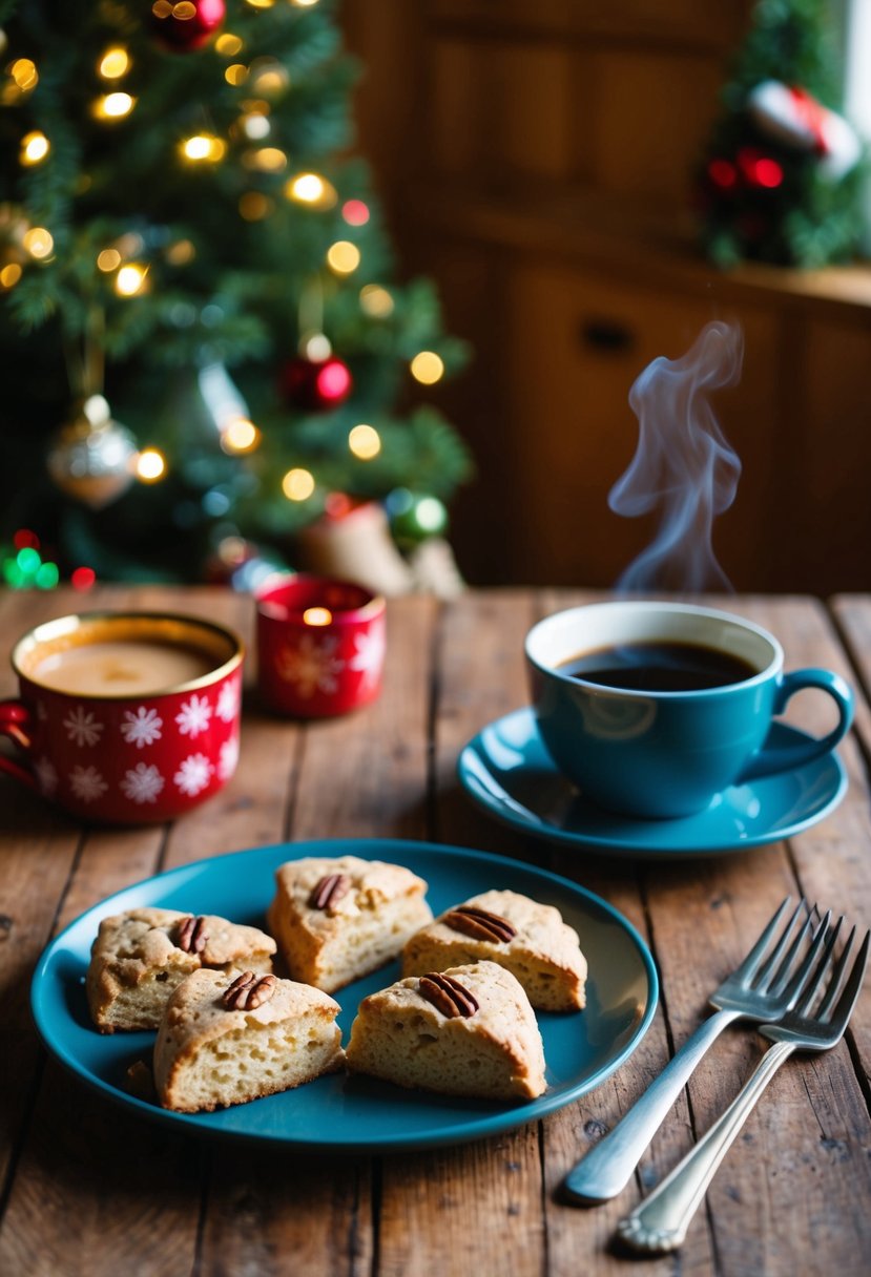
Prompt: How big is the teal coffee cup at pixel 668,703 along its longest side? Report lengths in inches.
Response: 4.9 inches

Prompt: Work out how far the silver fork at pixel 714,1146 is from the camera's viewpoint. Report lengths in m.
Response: 0.668 meters

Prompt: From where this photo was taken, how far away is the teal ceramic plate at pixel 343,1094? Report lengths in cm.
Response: 69.0 centimeters

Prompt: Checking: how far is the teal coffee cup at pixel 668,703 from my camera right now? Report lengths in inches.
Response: 32.1 inches

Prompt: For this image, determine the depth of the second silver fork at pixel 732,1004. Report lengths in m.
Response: 0.740 meters

